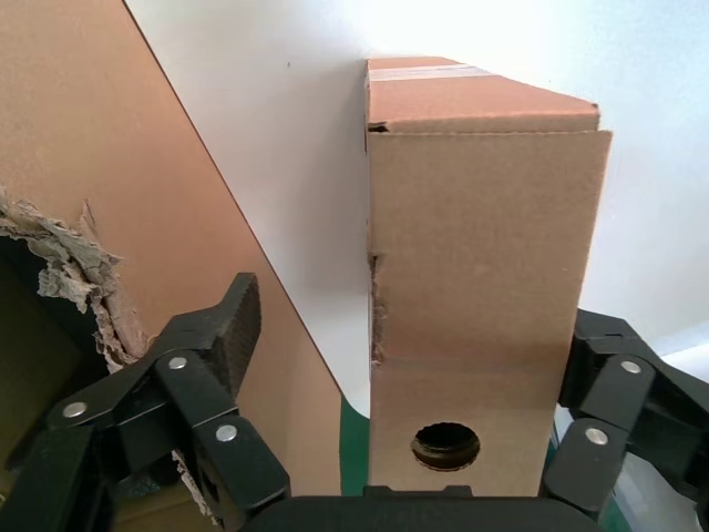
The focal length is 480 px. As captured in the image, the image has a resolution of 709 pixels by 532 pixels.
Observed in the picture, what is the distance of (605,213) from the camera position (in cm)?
35.5

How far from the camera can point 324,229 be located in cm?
34.7

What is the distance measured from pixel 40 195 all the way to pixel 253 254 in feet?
0.589

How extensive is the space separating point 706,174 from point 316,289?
0.980ft

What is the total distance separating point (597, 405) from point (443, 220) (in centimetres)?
5.0

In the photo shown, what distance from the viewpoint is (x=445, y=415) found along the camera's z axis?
13.3cm

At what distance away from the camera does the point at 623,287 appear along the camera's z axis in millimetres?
394

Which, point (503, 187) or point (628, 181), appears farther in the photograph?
point (628, 181)

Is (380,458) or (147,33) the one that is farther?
(147,33)

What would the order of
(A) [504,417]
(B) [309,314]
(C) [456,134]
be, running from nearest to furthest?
(C) [456,134] < (A) [504,417] < (B) [309,314]

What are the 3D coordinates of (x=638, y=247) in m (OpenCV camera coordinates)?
(0.224, -0.014, 0.373)

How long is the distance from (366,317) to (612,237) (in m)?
0.201

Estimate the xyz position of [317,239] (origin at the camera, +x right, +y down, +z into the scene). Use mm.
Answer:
(-27, -19, 351)

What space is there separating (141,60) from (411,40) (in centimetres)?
15.3

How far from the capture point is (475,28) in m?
0.282

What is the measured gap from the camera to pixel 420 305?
0.116 metres

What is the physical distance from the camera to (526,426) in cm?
13.4

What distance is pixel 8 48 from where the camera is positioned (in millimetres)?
169

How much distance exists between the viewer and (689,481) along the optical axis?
0.105 m

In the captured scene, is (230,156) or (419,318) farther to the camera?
(230,156)

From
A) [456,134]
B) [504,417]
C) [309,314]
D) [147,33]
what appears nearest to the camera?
[456,134]

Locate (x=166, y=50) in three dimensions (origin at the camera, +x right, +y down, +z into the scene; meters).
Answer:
(-0.108, -0.124, 0.279)

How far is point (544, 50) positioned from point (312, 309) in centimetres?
24.2
